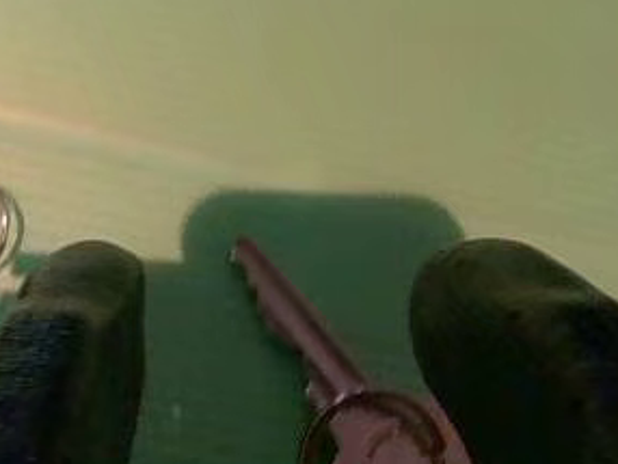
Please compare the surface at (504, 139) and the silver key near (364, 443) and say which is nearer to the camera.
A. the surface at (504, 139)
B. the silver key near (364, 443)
B.
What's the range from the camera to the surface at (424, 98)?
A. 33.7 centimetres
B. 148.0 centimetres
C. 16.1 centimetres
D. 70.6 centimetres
C.
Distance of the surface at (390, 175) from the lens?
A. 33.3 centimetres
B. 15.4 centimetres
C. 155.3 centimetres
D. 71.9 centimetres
B.
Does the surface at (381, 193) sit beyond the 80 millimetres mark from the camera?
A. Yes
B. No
A.
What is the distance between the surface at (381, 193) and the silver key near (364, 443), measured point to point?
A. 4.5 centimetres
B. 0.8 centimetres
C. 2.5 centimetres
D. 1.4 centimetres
A.
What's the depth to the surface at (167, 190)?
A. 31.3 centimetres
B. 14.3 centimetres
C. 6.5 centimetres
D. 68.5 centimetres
B.
